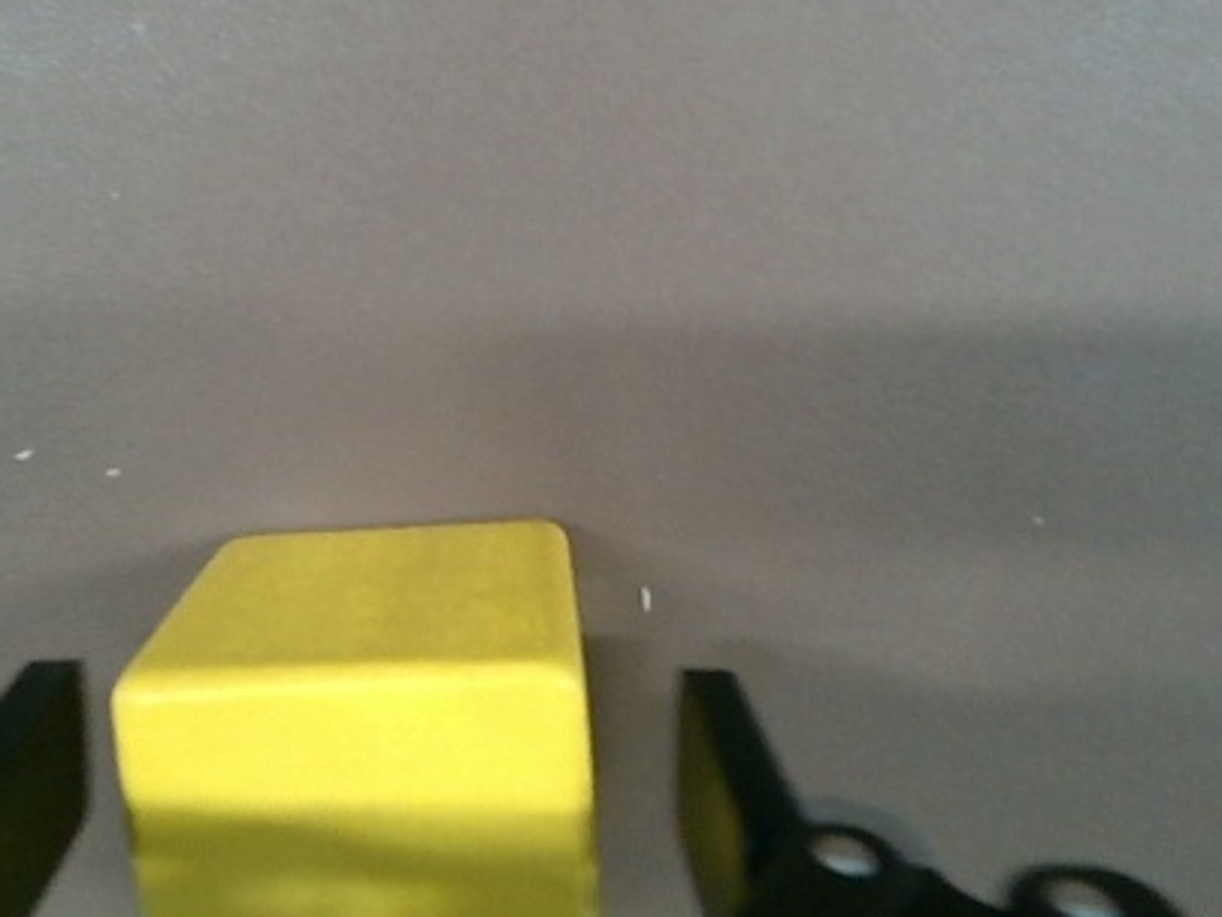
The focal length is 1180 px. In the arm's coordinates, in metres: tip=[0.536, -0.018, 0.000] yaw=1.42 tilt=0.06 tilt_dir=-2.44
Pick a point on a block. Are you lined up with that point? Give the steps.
Block: pixel (355, 770)
Where the gripper would land: (390, 712)
Gap right in the image ~ 0.002 m
Gap up in the image ~ 0.014 m, after correcting for the viewing angle (in raw pixels, the point is below the landing spot)
Image right, in the arm's axes = (cos(yaw), sin(yaw)) = (cos(1.42), sin(1.42)) = (0.150, 0.989)
Image up, in the arm's axes = (-sin(yaw), cos(yaw)) = (-0.989, 0.150)
Move = gap right * image right + gap up * image up = 0.002 * (0.150, 0.989) + 0.014 * (-0.989, 0.150) = (-0.014, 0.004) m
New position = tip + move = (0.536, -0.018) + (-0.014, 0.004) = (0.522, -0.014) m
Length of the move = sqrt((-0.014)**2 + 0.004**2) = 0.015 m
Lined up (within 0.02 m)? 0.015 < 0.02, so yes
